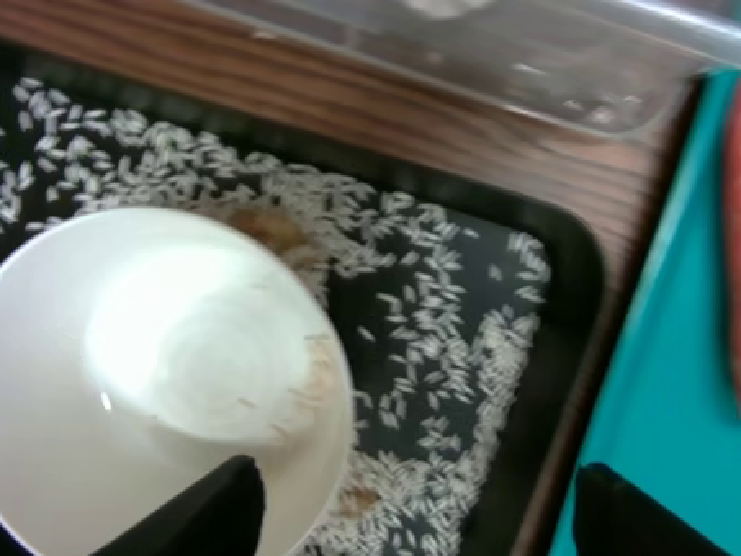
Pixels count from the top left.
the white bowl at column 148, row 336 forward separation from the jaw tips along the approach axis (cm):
11
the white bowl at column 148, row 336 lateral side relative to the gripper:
left
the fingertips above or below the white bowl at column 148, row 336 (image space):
below
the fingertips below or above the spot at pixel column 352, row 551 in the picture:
above
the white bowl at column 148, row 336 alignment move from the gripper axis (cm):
left 11, down 3
